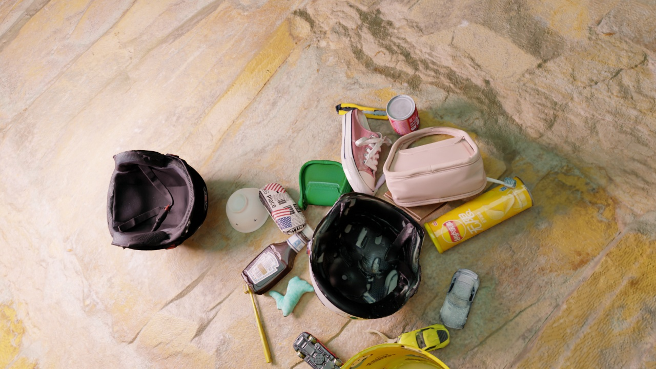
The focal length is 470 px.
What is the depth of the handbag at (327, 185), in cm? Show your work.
Opposite edges: (299, 188), (351, 188)
Physical size ≈ 12.2 cm
Size in the image = 351 - 299 = 52 px
Depth = focal length * physical size / size in the image = 470 * 12.2 / 52 = 110.3 cm
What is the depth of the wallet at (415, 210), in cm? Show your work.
Opposite edges: (383, 195), (442, 206)
Physical size ≈ 13.0 cm
Size in the image = sqrt((442 - 383)^2 + (206 - 195)^2) = 60 px
Depth = focal length * physical size / size in the image = 470 * 13.0 / 60 = 101.8 cm
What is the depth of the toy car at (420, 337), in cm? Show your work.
Opposite edges: (397, 343), (447, 328)
Physical size ≈ 10.1 cm
Size in the image = sqrt((447 - 397)^2 + (343 - 328)^2) = 52 px
Depth = focal length * physical size / size in the image = 470 * 10.1 / 52 = 91.3 cm
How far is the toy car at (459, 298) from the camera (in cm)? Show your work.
Opposite edges: (470, 270), (449, 327)
Physical size ≈ 12.2 cm
Size in the image = sqrt((470 - 449)^2 + (327 - 270)^2) = 61 px
Depth = focal length * physical size / size in the image = 470 * 12.2 / 61 = 94.0 cm
